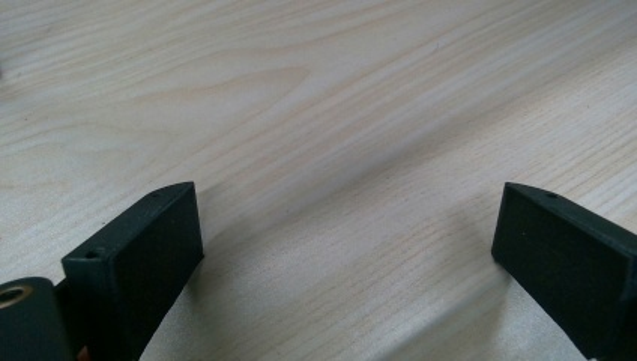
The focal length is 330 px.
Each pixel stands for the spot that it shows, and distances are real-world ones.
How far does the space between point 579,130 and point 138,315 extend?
184 millimetres

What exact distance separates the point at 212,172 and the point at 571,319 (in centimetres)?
12.5

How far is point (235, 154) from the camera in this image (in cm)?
14.0

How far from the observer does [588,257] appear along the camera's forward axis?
0.068 metres

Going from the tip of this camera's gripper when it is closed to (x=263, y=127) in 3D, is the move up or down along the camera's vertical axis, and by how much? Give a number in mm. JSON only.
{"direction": "up", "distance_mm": 31}

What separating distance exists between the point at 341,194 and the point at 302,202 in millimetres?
16

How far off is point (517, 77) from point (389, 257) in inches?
4.42

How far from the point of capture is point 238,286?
119 millimetres

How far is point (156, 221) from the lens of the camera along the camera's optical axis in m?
0.075

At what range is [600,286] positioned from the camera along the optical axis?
0.217ft

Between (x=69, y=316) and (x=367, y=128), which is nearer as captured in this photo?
(x=69, y=316)

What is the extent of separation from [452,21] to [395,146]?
85 mm

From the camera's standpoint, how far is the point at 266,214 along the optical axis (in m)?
0.130

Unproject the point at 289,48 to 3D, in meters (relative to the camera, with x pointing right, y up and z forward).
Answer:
(-0.015, 0.066, 0.164)

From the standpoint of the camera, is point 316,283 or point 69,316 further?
point 316,283

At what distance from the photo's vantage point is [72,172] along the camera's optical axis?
0.445 feet

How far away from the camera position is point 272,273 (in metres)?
0.121

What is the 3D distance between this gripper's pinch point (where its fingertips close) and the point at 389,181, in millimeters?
32

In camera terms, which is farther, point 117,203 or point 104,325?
point 117,203

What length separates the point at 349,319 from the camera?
11.5cm

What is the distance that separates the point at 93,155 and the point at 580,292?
172 millimetres

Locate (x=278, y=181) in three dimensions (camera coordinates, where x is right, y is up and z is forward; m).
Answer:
(-0.016, 0.000, 0.136)

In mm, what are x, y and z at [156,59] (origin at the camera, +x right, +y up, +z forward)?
(-80, 60, 161)

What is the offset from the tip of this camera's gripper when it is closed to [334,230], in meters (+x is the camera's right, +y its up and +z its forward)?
(-0.003, -0.012, 0.015)

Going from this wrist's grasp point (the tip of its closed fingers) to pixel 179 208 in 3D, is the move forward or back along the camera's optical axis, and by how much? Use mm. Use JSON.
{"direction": "back", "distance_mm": 28}
